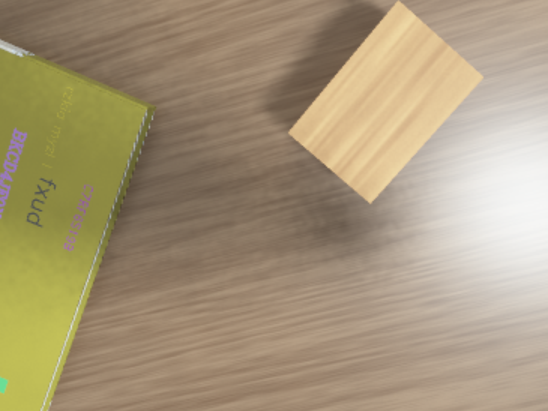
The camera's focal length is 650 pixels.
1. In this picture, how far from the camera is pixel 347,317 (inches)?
9.4
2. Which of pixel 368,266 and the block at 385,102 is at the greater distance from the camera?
pixel 368,266
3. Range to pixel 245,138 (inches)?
9.1
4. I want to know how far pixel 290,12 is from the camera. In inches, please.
8.7
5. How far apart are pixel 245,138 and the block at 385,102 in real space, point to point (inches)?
2.4
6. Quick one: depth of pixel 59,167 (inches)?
9.0
